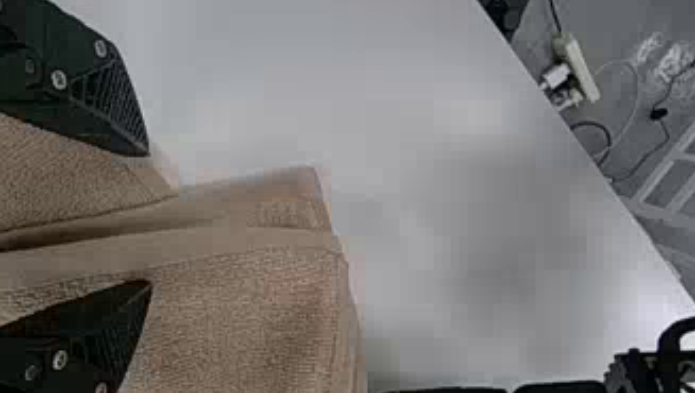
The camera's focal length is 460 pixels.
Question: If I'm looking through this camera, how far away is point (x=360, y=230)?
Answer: Roughly 26.7 centimeters from the viewpoint.

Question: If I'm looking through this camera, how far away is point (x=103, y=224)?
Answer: Roughly 20.9 centimeters from the viewpoint.

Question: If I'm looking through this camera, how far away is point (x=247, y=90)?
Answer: Roughly 22.4 centimeters from the viewpoint.

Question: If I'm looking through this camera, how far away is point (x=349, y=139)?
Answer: Roughly 25.0 centimeters from the viewpoint.

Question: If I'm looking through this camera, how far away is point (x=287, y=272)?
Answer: Roughly 24.0 centimeters from the viewpoint.

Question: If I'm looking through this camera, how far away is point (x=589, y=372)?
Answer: Roughly 37.8 centimeters from the viewpoint.

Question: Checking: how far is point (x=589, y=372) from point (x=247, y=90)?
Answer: 34.8 centimeters or so.

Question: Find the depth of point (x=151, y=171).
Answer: It's roughly 21.7 centimeters from the lens.

